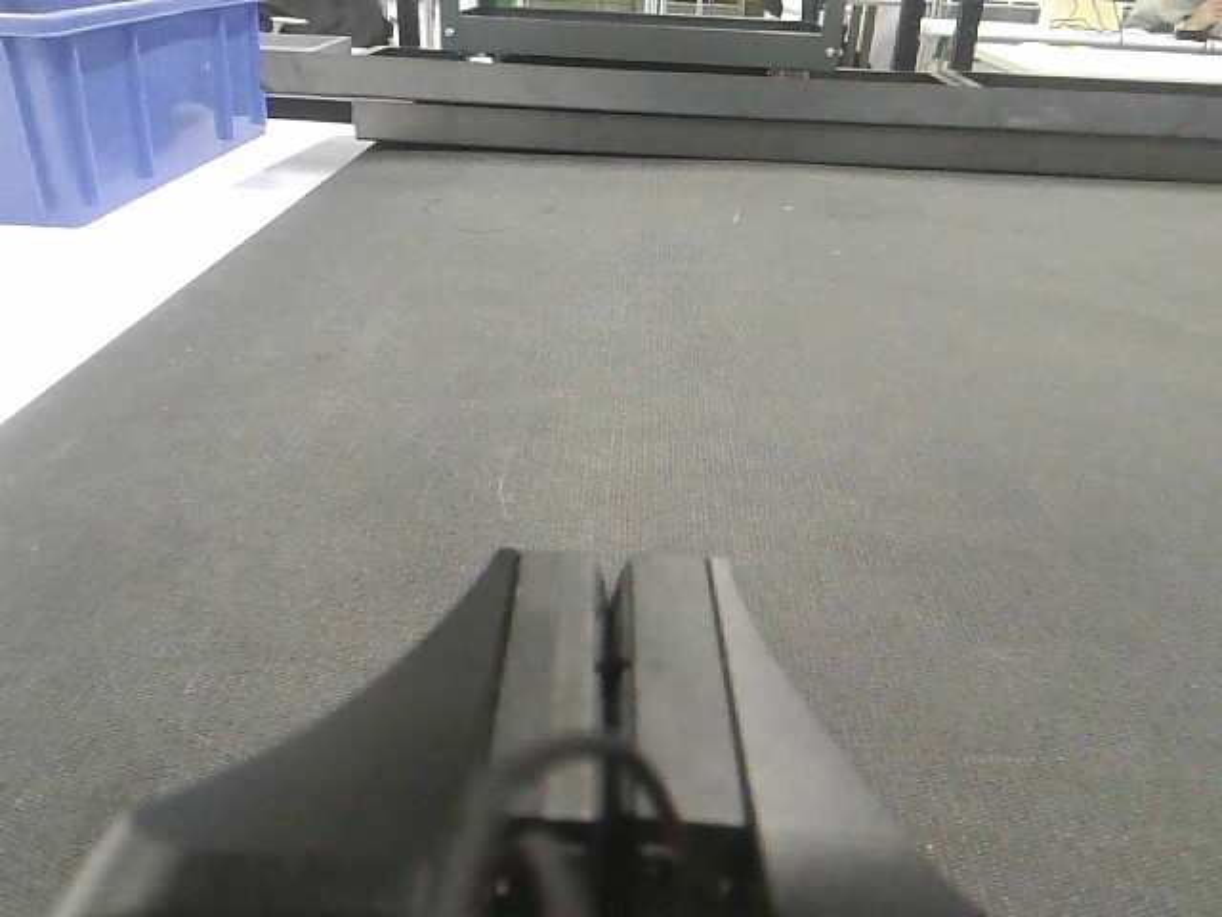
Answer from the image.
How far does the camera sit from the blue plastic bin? About 81.6 cm from the camera.
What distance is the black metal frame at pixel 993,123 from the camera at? Close to 97.3 cm.
